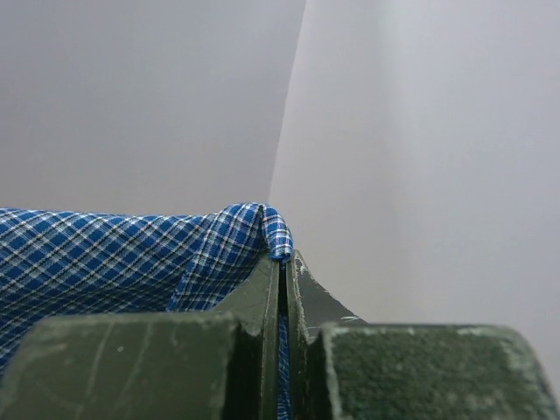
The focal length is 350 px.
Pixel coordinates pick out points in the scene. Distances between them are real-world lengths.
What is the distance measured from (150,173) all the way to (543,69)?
650mm

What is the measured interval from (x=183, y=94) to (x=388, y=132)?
409 mm

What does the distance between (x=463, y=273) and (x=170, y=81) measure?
58.7cm

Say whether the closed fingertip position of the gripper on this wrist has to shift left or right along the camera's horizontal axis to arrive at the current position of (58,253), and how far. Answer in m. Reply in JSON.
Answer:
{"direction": "left", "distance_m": 0.092}

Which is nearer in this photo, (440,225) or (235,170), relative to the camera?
(440,225)

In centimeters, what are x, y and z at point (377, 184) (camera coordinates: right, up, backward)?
(12.9, 4.5, -49.2)

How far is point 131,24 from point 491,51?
0.555 metres

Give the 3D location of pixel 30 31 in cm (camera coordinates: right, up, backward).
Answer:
(-40.5, 29.1, -53.7)

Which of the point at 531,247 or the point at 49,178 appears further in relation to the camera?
the point at 49,178

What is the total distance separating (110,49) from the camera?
58.7 centimetres

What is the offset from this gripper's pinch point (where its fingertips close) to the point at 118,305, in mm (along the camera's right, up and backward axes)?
(-74, -22, -3)

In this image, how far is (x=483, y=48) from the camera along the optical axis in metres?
0.358

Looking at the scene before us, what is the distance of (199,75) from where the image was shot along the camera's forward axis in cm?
66.1

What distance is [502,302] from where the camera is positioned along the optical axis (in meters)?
0.330

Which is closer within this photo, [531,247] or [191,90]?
[531,247]

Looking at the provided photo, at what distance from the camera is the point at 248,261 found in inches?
5.85

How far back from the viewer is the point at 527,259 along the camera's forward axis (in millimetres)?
313

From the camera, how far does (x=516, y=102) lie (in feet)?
1.071

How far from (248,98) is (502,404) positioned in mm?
739

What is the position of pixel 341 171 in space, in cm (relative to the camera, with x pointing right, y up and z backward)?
(9.0, 7.2, -57.1)

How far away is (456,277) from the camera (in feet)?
1.234

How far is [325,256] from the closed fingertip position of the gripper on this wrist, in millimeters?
457

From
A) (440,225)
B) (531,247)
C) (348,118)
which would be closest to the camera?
(531,247)

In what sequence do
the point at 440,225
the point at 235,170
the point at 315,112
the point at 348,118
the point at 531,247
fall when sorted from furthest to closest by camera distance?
the point at 235,170 > the point at 315,112 > the point at 348,118 > the point at 440,225 > the point at 531,247

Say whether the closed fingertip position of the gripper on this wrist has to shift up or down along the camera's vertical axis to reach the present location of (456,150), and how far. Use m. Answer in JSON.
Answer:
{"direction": "up", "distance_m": 0.090}

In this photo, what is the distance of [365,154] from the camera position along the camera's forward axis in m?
0.518

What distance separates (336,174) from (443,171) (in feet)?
0.699
